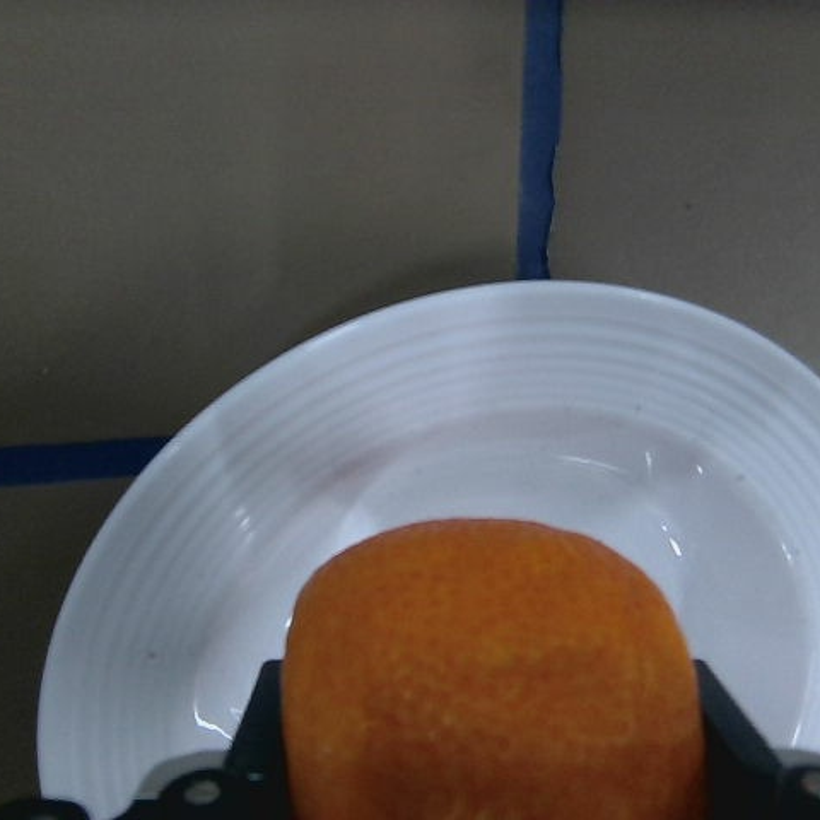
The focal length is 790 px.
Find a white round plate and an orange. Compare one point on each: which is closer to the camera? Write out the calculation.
White round plate: at (627, 417), depth ~ 18.9 cm
Orange: at (487, 670), depth ~ 12.3 cm
Comparison: 12.3 < 18.9
Closer: orange
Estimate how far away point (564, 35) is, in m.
0.18
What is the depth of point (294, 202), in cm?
18.3
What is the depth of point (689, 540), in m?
0.21
